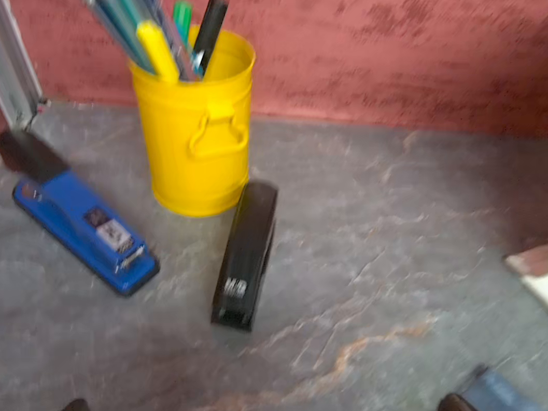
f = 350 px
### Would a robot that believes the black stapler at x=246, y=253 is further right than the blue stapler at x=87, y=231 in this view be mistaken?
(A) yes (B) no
B

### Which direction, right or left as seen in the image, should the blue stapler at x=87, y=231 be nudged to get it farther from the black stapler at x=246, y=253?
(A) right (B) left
B

